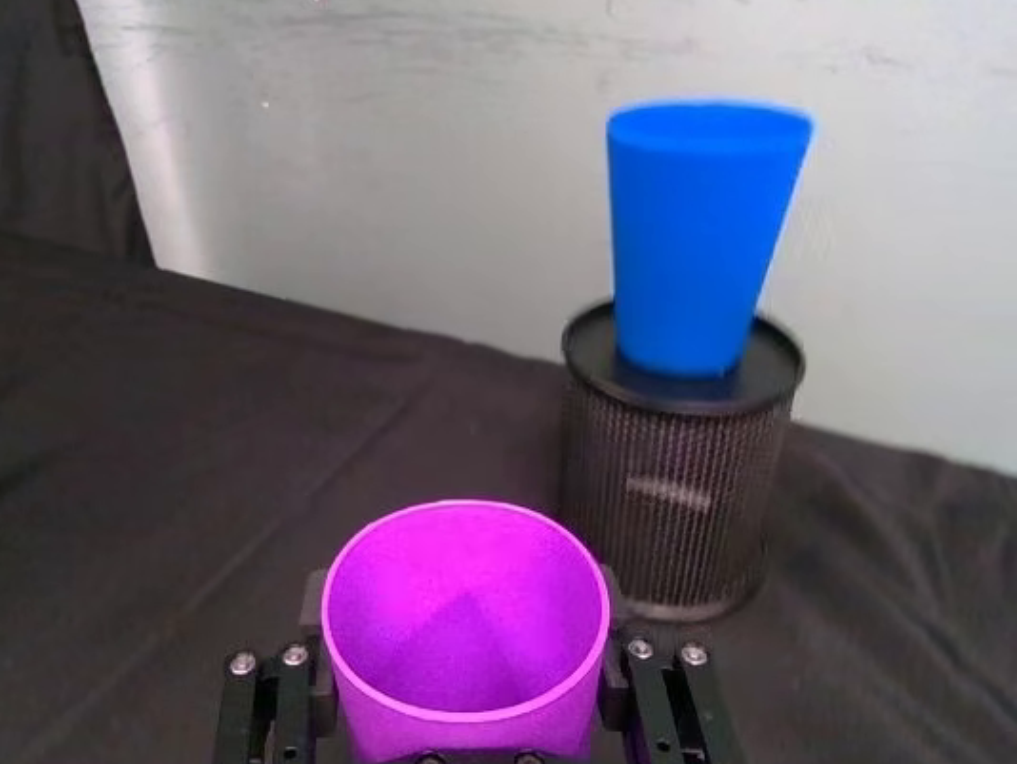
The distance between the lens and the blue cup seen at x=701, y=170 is 216 millimetres.
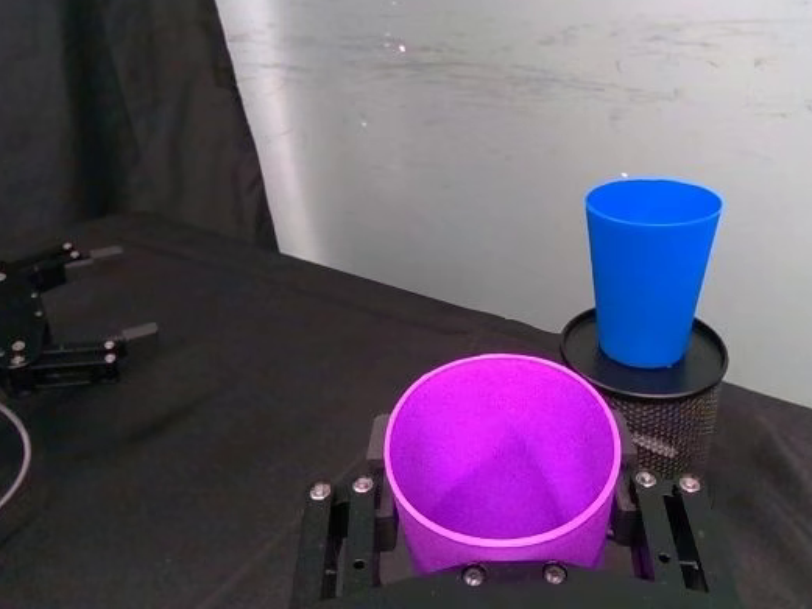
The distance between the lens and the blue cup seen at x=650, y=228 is 266 millimetres.
